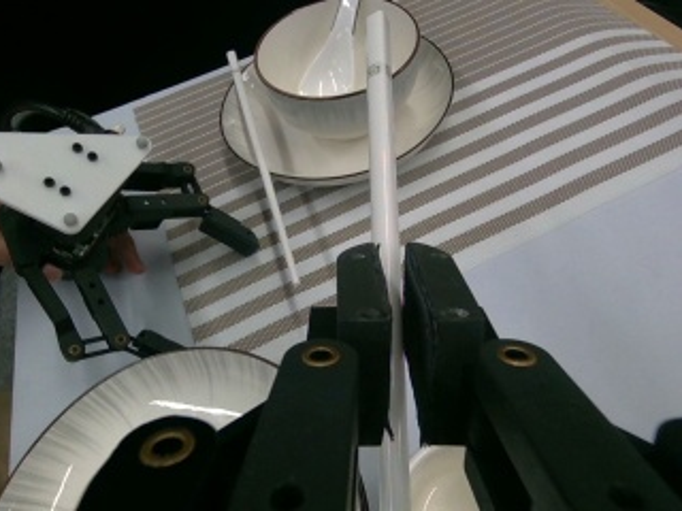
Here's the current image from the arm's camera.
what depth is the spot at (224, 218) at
Around 30.3 centimeters.
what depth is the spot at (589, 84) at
Around 35.4 centimeters.
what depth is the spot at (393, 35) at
Around 33.6 centimeters.
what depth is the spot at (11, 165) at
Around 19.9 centimeters.
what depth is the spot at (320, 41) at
Around 36.0 centimeters.
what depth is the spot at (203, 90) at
Around 43.9 centimeters.
